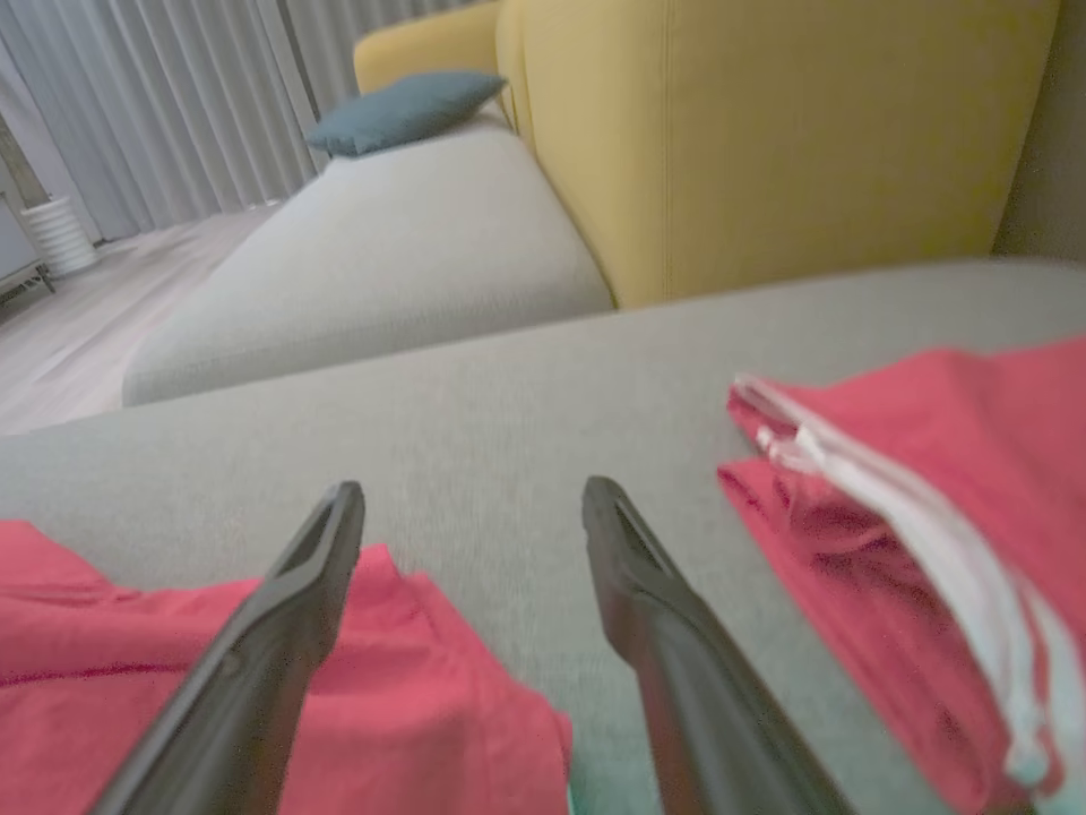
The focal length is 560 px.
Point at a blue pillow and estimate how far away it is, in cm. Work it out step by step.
Location: (425, 103)
Opposite edges: (313, 146), (498, 76)
Apparent span = sqrt((498 - 313)**2 + (146 - 76)**2) = 198 px
Real span ~ 56.9 cm
Depth = focal length * real span / apparent span = 560 * 56.9 / 198 = 160.9 cm
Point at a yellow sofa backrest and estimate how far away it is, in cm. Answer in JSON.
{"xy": [773, 139], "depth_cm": 40.6}
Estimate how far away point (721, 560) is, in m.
0.187
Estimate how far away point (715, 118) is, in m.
0.404
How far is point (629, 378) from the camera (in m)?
0.292
